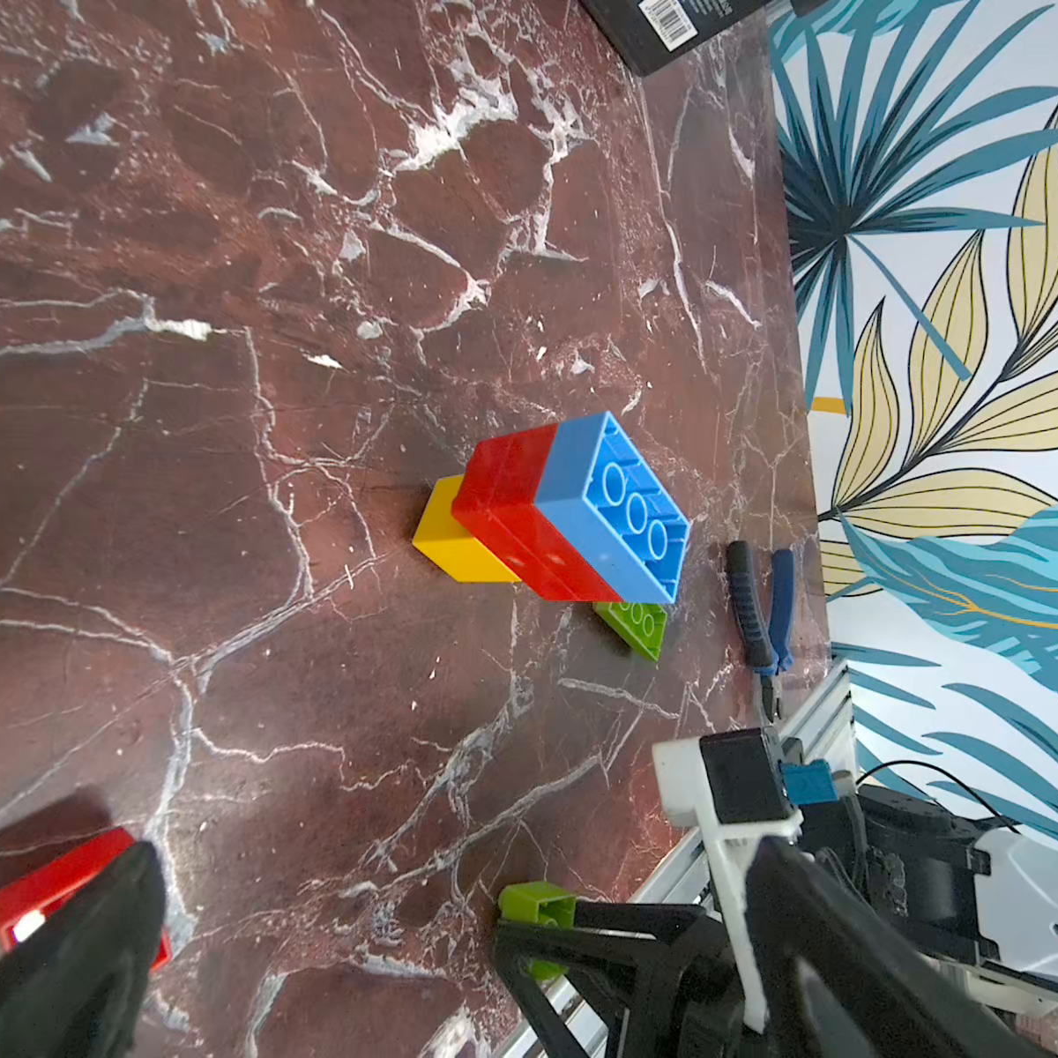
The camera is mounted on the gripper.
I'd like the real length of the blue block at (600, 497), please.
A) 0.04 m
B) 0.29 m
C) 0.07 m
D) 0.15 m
C) 0.07 m
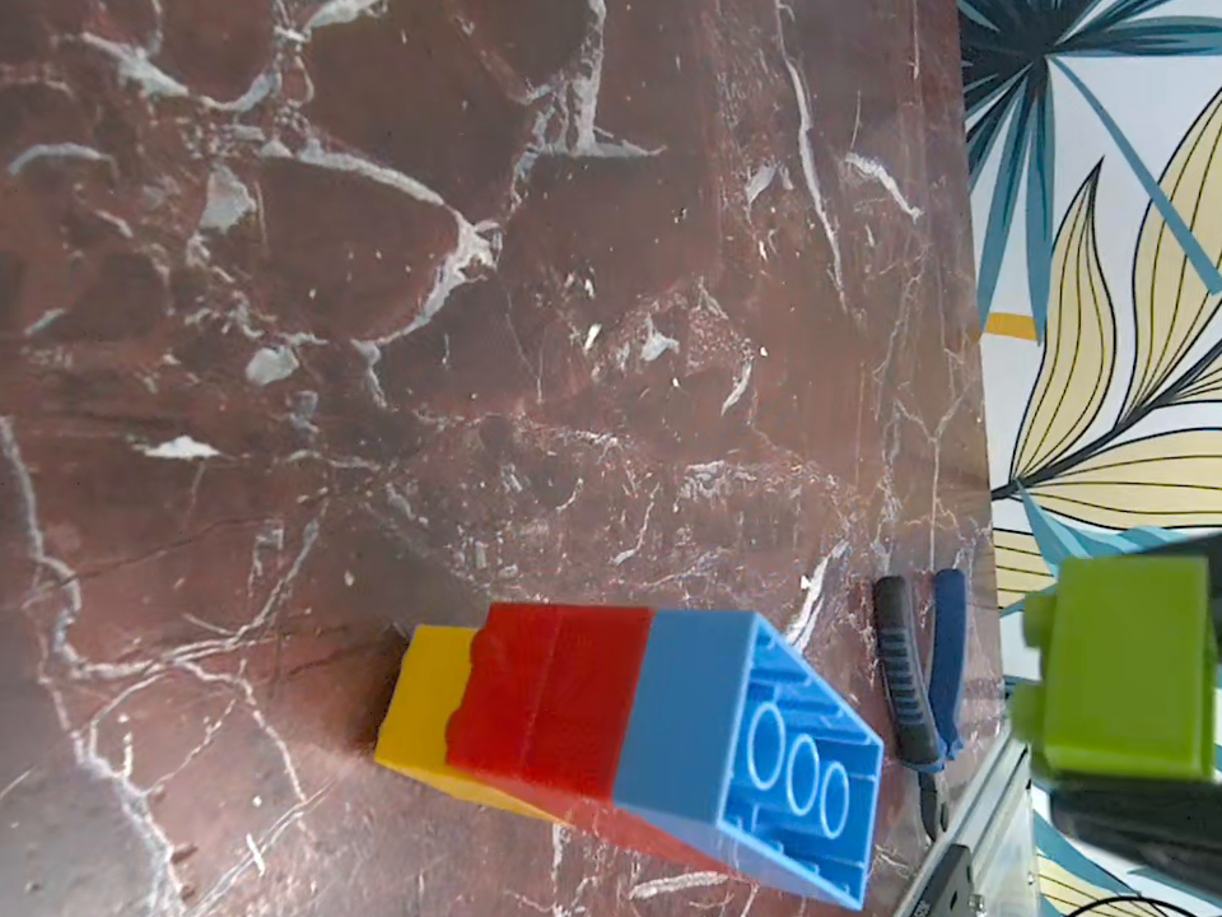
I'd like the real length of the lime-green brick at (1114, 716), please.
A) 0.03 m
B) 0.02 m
A) 0.03 m
